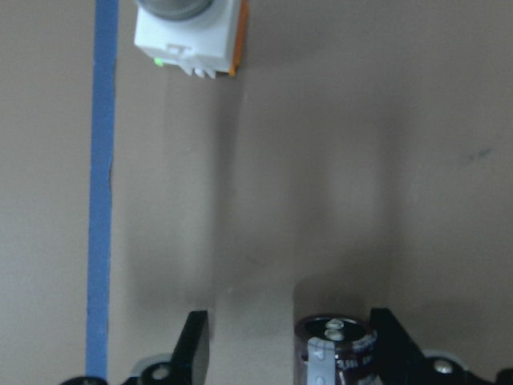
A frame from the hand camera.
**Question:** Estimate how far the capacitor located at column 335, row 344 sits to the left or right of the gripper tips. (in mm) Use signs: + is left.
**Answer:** -14

